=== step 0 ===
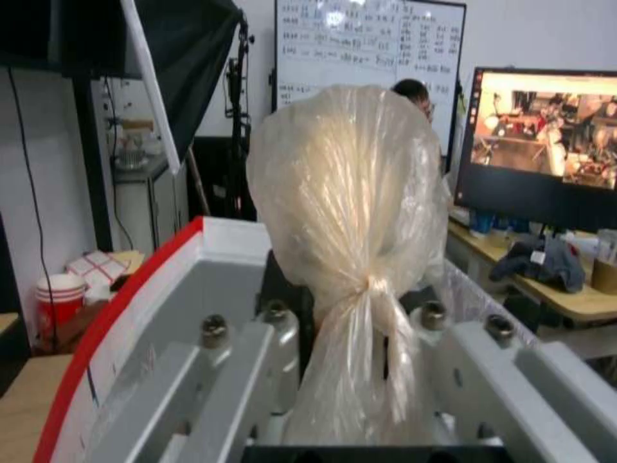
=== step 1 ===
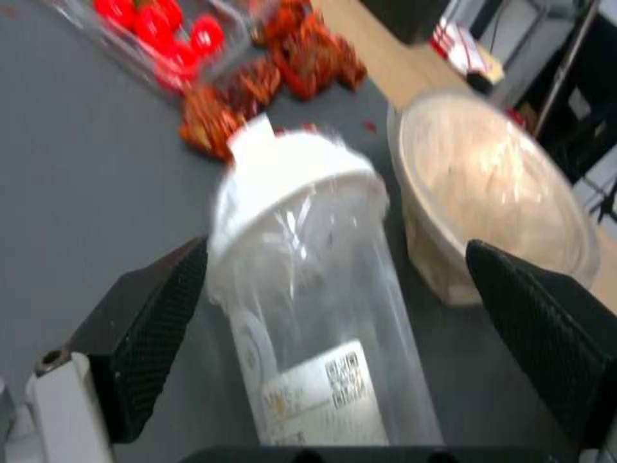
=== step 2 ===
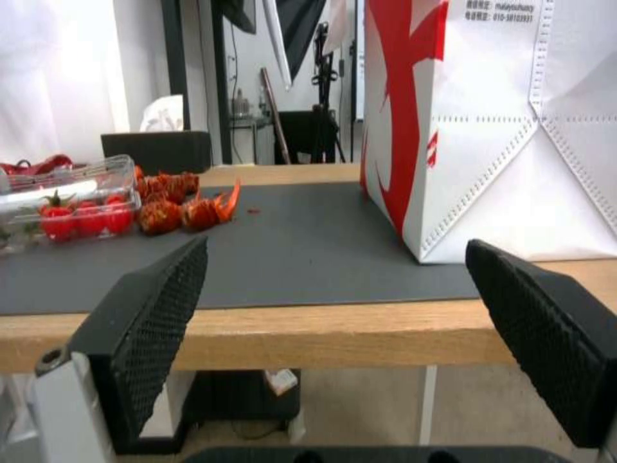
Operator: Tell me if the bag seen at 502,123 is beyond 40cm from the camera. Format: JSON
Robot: {"answer": false}
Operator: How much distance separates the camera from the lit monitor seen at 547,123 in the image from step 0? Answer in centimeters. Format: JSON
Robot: {"answer_cm": 102.4}
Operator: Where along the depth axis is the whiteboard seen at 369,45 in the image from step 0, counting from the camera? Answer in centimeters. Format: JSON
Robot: {"answer_cm": 234.4}
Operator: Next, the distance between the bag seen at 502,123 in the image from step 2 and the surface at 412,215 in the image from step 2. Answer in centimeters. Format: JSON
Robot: {"answer_cm": 9.0}
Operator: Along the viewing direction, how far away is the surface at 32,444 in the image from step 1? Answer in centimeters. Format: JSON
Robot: {"answer_cm": 6.1}
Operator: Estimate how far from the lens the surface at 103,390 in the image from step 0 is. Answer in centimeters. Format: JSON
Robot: {"answer_cm": 17.1}
